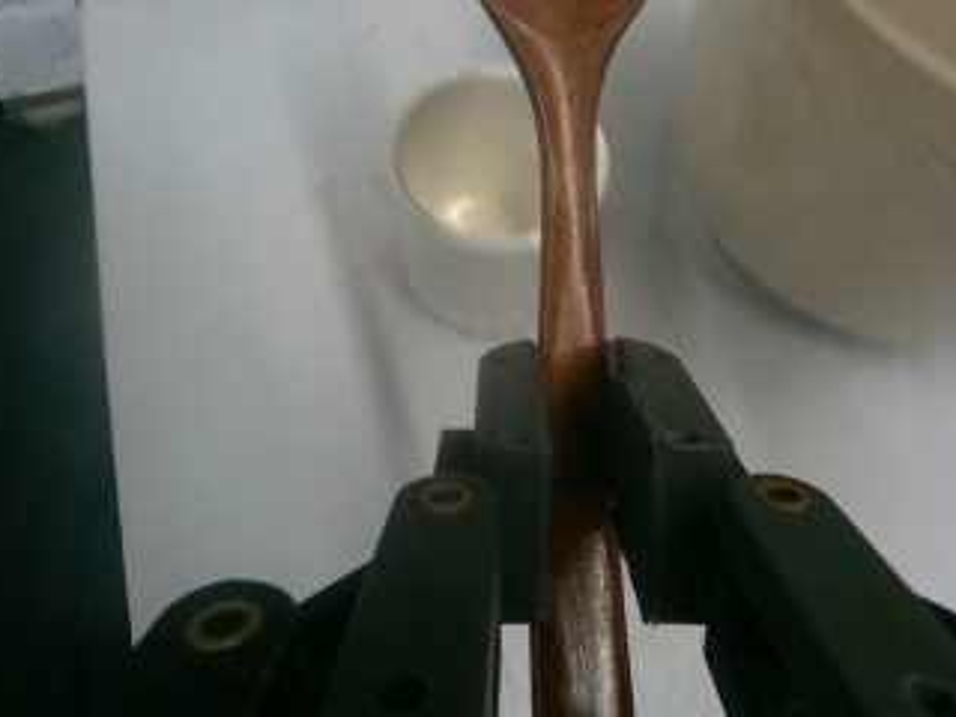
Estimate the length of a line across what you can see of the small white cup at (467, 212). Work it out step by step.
Actual size ≈ 8.3 cm
Edges: (467, 70), (467, 330)
Apparent size = 330 - 70 = 260 px
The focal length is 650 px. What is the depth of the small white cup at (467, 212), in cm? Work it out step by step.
Depth = focal length · actual size / apparent size = 650 · 8.3 / 260 = 20.8 cm
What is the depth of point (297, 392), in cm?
22.7
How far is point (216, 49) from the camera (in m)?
0.274
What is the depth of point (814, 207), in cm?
18.5
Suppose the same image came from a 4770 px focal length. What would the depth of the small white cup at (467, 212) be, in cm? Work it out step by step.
Depth = focal length · actual size / apparent size = 4770 · 8.3 / 260 = 152.3 cm
